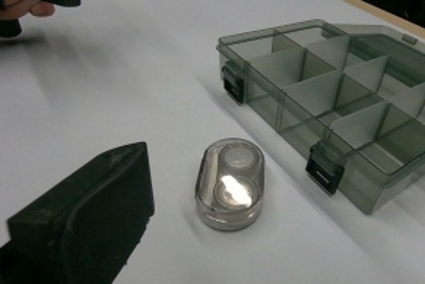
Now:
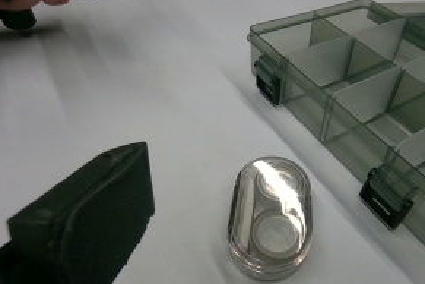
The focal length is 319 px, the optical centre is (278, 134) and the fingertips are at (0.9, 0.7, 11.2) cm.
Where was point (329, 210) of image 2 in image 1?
[280, 181]
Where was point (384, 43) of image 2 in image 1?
[333, 54]
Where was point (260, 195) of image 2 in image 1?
[223, 166]
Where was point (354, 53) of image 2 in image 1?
[306, 61]
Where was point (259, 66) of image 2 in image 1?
[225, 70]
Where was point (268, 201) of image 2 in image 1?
[229, 170]
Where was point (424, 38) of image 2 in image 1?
[365, 51]
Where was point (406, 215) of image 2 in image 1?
[340, 181]
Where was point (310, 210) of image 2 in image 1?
[263, 177]
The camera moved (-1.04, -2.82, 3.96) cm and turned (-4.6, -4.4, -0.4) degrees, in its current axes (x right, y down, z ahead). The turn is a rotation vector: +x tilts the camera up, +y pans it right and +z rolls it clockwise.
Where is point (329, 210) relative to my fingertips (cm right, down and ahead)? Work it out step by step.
In image 1: (280, 181)
Lens distortion: small
Corrected for the turn = (280, 181) rotated by (4.6, 4.4, 0.4) degrees = (304, 155)
Shift in y = 155 - 210 = -55 px
Pixels from centre = 155 - 134 = 21 px
Depth = (focal length * move down - pixels from centre * move ahead) / shift = (319 * (-2.82) - 21 * 3.96) / (-55) = (-899.58 - 83.16) / (-55) = -982.74 / (-55) = 17.9 cm
Right of the camera = (x - centre x) * depth / focal length = (329 - 278) * 17.9 / 319 = 2.9 cm
Down from the camera = (y - centre y) * depth / focal length = (210 - 134) * 17.9 / 319 = 4.3 cm
Offset = (right, down, depth) - fingertips = (2.9, 4.3, 17.9) - (0.9, 0.7, 11.2) = (2.0, 3.6, 6.7) cm
If I closed now, would that point be between the fingertips? no
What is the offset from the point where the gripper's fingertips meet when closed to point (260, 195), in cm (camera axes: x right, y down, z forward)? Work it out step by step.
In image 1: (223, 166)
Lens distortion: small
Corrected for the turn = (223, 166) rotated by (4.6, 4.4, 0.4) degrees = (248, 140)
Shift in y = 140 - 195 = -55 px
Pixels from centre = 140 - 134 = 6 px
Depth = (focal length * move down - pixels from centre * move ahead) / shift = (319 * (-2.82) - 6 * 3.96) / (-55) = (-899.58 - 23.76) / (-55) = -923.34 / (-55) = 16.8 cm
Right of the camera = (x - centre x) * depth / focal length = (260 - 278) * 16.8 / 319 = -0.9 cm
Down from the camera = (y - centre y) * depth / focal length = (195 - 134) * 16.8 / 319 = 3.2 cm
Offset = (right, down, depth) - fingertips = (-0.9, 3.2, 16.8) - (0.9, 0.7, 11.2) = (-1.8, 2.5, 5.6) cm
If I closed now, would that point be between the fingertips? no
